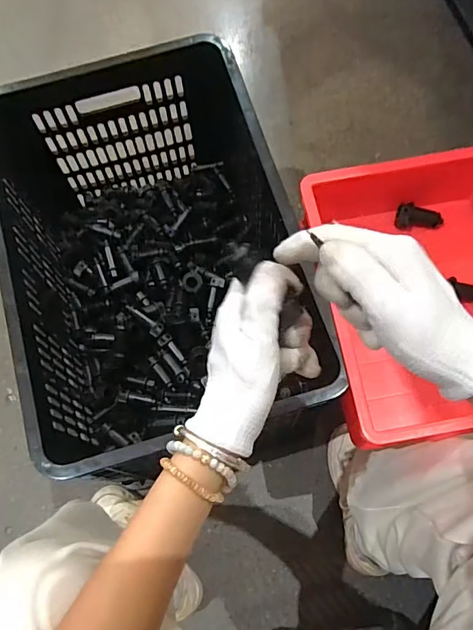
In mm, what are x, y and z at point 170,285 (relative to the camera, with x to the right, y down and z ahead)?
(-105, -40, 749)

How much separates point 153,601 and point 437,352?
0.224 meters

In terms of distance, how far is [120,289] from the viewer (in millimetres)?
749

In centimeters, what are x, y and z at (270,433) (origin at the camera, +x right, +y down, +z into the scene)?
(5.9, 20.9, 77.4)

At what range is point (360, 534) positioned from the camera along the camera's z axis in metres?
0.609

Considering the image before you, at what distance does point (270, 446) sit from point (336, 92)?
0.779 m

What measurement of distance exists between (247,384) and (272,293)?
0.188 ft

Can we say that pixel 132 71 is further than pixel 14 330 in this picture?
Yes

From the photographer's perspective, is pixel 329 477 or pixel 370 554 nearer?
pixel 370 554

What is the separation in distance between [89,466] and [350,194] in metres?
0.527

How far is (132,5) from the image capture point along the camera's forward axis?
3.819ft

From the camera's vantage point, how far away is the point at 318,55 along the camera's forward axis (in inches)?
44.92

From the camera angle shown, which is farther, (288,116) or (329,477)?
(288,116)

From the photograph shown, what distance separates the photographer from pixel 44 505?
2.411 feet

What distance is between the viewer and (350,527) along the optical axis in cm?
64.9

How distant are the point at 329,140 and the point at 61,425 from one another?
793 mm

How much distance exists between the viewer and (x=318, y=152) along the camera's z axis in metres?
1.012

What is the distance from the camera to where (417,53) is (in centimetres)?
113.4

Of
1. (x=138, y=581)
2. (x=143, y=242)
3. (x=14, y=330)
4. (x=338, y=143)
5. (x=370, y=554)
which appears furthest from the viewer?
(x=338, y=143)

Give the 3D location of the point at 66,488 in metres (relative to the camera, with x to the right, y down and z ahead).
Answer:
(-0.293, 0.302, 0.754)

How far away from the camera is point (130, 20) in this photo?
3.774ft

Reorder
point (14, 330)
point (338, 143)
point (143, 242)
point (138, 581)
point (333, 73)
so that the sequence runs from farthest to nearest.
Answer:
point (333, 73)
point (338, 143)
point (143, 242)
point (14, 330)
point (138, 581)

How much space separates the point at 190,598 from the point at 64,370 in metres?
0.380
